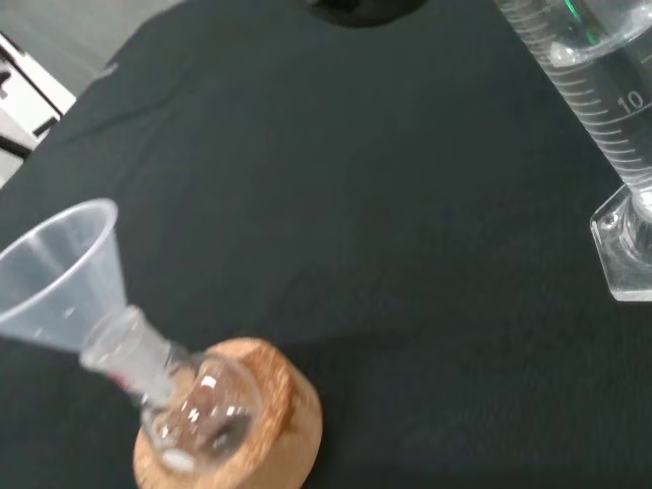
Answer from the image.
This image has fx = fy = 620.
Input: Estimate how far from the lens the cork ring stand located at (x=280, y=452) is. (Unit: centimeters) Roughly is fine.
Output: 25 cm.
